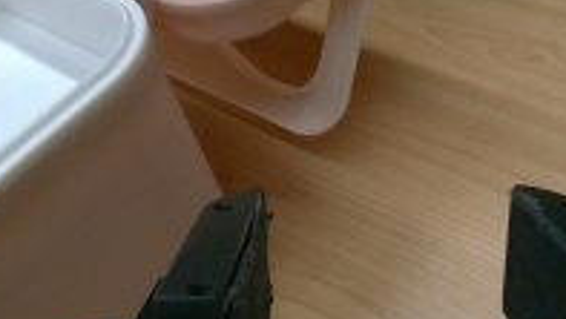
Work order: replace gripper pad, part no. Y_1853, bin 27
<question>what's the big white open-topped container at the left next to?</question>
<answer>It's next to another pale object with a curved, open frame-like base.</answer>
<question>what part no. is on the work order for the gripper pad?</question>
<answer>The part number for the gripper pad is Y_1853.</answer>
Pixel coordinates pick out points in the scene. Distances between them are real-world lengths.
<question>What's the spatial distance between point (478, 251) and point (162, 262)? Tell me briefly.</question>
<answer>Straight line: 126 millimeters.</answer>
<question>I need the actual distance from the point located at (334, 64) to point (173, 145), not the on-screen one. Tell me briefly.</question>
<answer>~89 millimeters</answer>
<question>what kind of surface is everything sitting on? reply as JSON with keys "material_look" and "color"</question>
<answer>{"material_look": "wood grain", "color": "light brown"}</answer>
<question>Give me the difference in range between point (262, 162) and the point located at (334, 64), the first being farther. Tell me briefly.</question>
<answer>by 58 millimeters</answer>
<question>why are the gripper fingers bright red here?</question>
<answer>They're black, not red.</answer>
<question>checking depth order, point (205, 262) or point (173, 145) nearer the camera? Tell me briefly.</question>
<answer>Point (205, 262), by the look of it.</answer>
